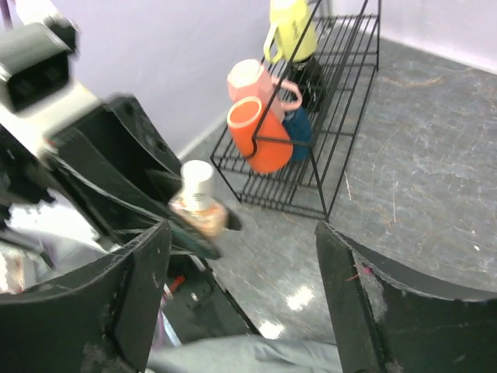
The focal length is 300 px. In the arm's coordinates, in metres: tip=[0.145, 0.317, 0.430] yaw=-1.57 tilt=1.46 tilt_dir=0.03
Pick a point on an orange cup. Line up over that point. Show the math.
Orange cup: at (272, 155)
Going straight down, the gripper lands at: (328, 338)
Gap right in the picture ≈ -0.031 m
Gap up in the picture ≈ 0.234 m
Picture right, in the arm's axes = (cos(yaw), sin(yaw)) = (cos(-1.57), sin(-1.57)) = (0.001, -1.000)
Picture up, in the arm's axes = (-sin(yaw), cos(yaw)) = (1.000, 0.001)
Move = gap right × picture right + gap up × picture up = -0.031 × (0.001, -1.000) + 0.234 × (1.000, 0.001) = (0.234, 0.031) m
Target = tip + move = (0.145, 0.317) + (0.234, 0.031) = (0.379, 0.348) m
Length of the move = √(0.234² + 0.031²) = 0.236 m
Lined up before the move (within 0.02 m)? 0.236 ≥ 0.02, so no
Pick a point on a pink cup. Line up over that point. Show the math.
Pink cup: at (249, 79)
Going straight down, the gripper lands at: (328, 338)
Gap right in the picture ≈ -0.044 m
Gap up in the picture ≈ 0.339 m
Picture right, in the arm's axes = (cos(yaw), sin(yaw)) = (cos(-1.57), sin(-1.57)) = (0.001, -1.000)
Picture up, in the arm's axes = (-sin(yaw), cos(yaw)) = (1.000, 0.001)
Move = gap right × picture right + gap up × picture up = -0.044 × (0.001, -1.000) + 0.339 × (1.000, 0.001) = (0.339, 0.044) m
Target = tip + move = (0.145, 0.317) + (0.339, 0.044) = (0.484, 0.361) m
Length of the move = √(0.339² + 0.044²) = 0.342 m
Lined up before the move (within 0.02 m)? 0.342 ≥ 0.02, so no
